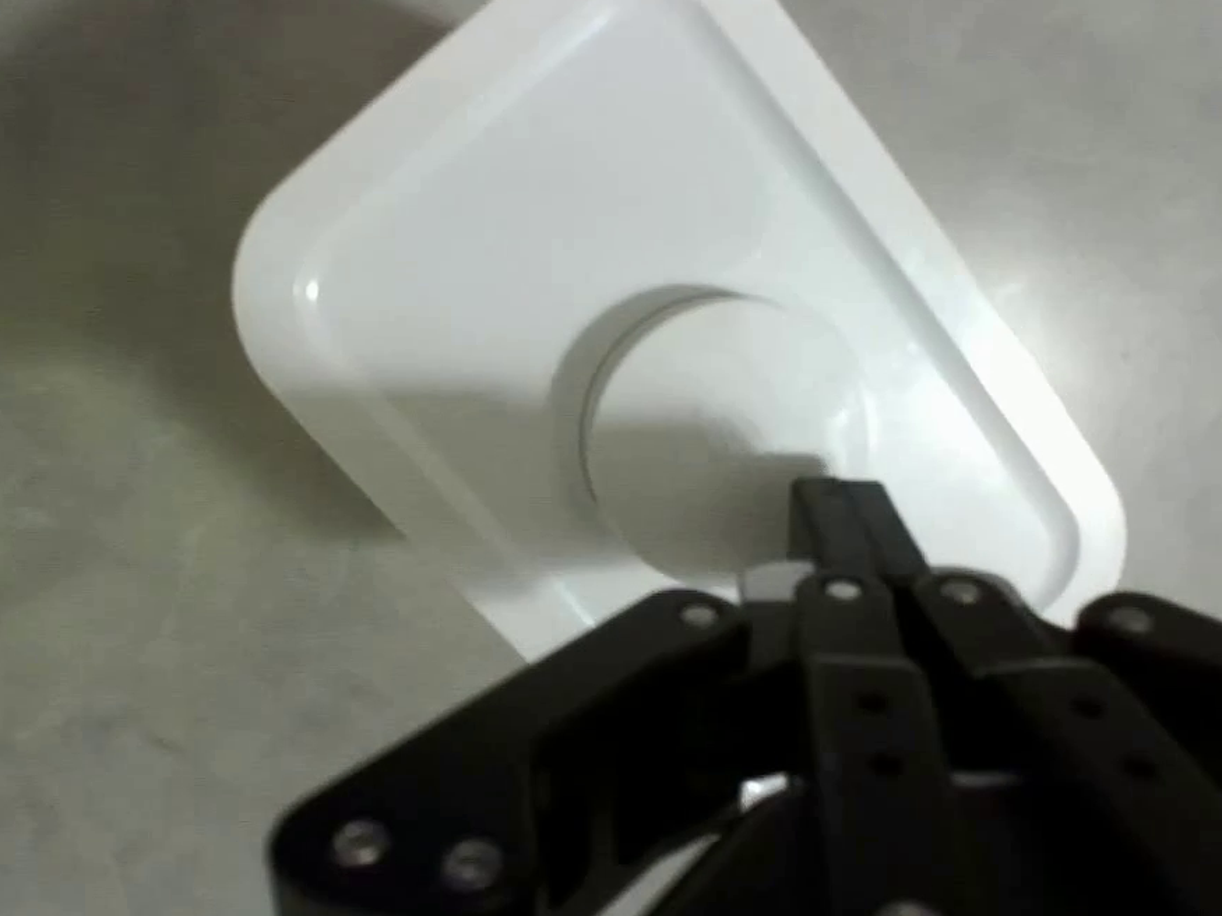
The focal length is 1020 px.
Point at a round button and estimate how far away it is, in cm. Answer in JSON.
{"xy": [728, 402], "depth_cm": 17.2}
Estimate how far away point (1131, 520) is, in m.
0.388
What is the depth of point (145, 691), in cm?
33.4
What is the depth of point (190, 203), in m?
0.304
